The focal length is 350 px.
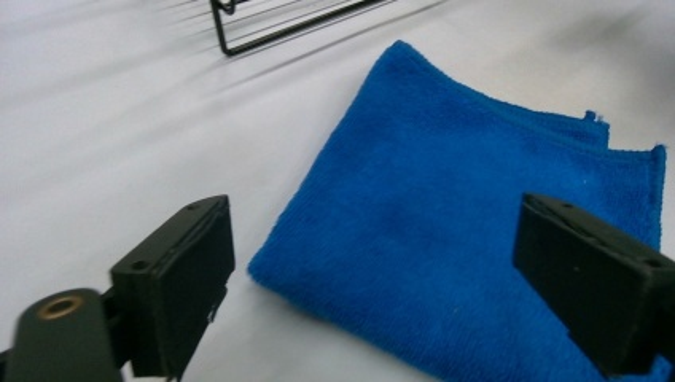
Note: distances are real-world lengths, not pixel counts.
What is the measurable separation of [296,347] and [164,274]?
0.09 meters

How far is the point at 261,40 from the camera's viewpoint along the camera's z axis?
0.747 ft

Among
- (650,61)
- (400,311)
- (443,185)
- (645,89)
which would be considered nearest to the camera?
(400,311)

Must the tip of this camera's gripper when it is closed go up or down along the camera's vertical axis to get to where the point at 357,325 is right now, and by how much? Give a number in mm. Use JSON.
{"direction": "down", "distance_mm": 43}

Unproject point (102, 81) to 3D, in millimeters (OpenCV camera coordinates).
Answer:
(-135, -63, 197)

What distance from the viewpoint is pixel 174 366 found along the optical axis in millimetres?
64

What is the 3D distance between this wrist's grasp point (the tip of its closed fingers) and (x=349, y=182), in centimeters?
4.8

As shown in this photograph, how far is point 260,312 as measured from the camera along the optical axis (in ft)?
0.46

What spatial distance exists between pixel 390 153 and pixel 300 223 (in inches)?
2.39

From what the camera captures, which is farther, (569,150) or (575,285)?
(569,150)

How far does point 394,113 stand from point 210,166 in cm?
9.9

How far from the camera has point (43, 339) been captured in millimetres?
51

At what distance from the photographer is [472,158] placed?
6.99 inches

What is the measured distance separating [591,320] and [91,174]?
198 mm

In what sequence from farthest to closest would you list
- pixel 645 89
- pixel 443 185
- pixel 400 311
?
pixel 645 89 → pixel 443 185 → pixel 400 311

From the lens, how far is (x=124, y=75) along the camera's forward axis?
20.2cm

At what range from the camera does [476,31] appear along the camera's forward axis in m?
0.27

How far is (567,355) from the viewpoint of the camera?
12.0 centimetres

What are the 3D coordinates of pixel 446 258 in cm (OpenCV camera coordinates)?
(4.6, 2.9, 14.7)

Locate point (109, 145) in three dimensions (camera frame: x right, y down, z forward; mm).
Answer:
(-116, -23, 174)

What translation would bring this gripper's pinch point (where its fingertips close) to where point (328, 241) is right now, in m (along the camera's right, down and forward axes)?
(-0.013, 0.013, 0.028)

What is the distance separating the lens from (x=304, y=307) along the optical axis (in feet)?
0.43

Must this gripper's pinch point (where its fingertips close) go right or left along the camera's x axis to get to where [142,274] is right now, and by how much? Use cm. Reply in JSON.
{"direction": "left", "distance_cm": 4.3}

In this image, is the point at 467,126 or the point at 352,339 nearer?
the point at 352,339

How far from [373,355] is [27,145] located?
0.19 m

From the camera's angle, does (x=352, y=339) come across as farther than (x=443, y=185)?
No

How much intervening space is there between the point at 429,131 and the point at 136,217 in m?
0.15
